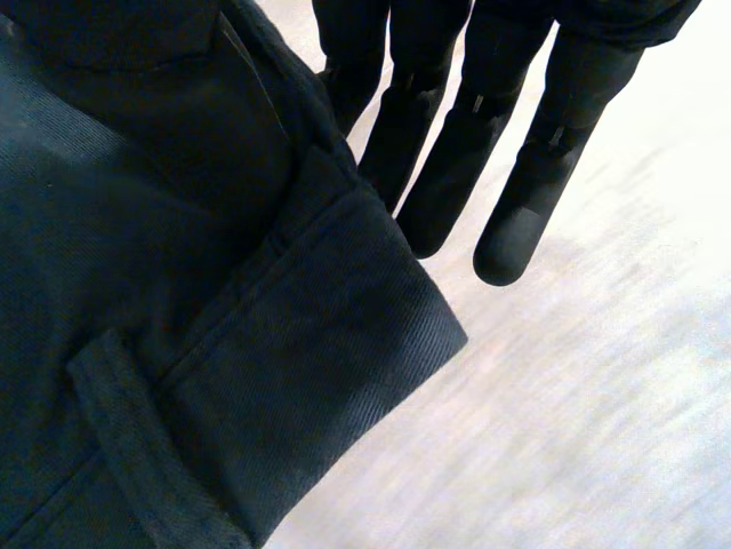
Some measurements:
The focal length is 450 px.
Is point (728, 372) out past 600 millimeters from the camera? Return a boolean.
False
What is the depth value of point (463, 384)?
Close to 430 millimeters.
Tell me the distance from the camera to point (425, 423).
Roughly 432 millimeters.
Using depth, how far is point (728, 372) from point (425, 423)?
Somewhere around 271 millimeters.
